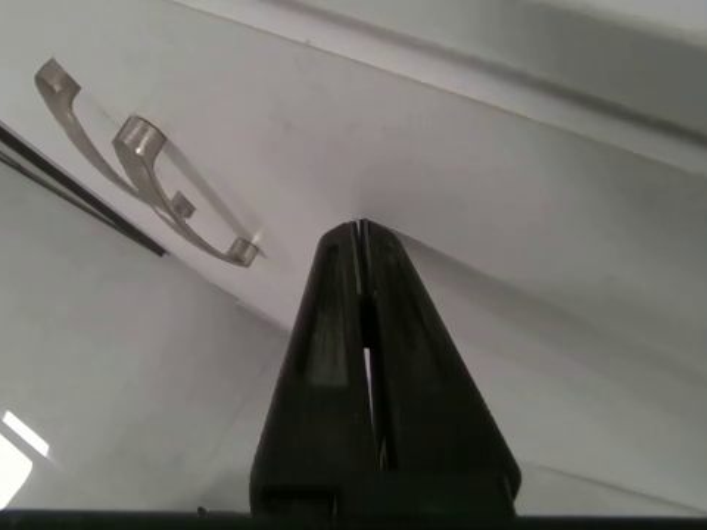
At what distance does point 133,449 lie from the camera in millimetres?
886

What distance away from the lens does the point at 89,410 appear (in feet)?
3.002

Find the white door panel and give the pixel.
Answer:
(563, 234)

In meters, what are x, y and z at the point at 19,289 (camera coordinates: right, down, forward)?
(-0.736, 0.054, 1.012)

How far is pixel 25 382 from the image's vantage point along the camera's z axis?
0.945 m

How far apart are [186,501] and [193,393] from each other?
0.187 m

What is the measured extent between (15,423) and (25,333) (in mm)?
183

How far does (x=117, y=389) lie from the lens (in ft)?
3.016

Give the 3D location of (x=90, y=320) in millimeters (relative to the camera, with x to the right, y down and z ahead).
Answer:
(-547, 115, 965)

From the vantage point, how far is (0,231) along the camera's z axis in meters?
1.067

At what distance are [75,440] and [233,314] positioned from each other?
0.394 metres

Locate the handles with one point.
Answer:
[143,140]

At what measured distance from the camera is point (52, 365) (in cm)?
94.8

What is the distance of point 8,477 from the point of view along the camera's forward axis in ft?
2.925

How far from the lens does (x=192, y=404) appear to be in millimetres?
896
